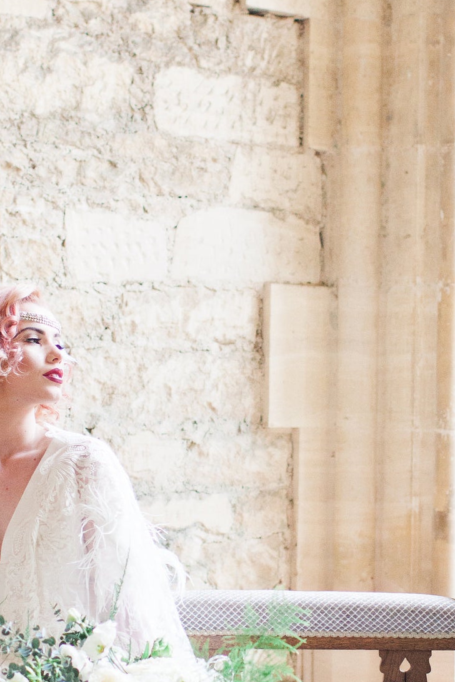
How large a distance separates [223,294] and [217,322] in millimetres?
86

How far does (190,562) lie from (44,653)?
67.5 inches

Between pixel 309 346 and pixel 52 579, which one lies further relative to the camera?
pixel 309 346

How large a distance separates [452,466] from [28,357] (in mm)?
1676

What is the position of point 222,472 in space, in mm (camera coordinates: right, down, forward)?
(-14, 381, 4590)

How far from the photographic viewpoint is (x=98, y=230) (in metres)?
4.36

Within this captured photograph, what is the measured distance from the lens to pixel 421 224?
4606 millimetres

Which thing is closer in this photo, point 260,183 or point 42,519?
point 42,519

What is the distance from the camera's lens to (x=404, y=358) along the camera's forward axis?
15.2 ft

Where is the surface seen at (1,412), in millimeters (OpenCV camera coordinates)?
(-471, 149, 3293)

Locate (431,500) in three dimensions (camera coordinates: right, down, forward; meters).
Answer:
(0.59, 0.46, 4.58)

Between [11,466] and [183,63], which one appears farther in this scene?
[183,63]

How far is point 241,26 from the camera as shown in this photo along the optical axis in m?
4.61

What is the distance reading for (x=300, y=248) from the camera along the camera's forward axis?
15.5ft

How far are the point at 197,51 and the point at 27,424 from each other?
163cm

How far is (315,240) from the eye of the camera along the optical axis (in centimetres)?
476

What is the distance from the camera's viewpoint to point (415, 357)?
15.1ft

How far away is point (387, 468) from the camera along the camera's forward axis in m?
4.67

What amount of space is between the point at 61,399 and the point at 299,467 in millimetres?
1431

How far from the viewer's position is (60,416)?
3.76 metres

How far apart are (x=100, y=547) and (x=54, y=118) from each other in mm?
1597
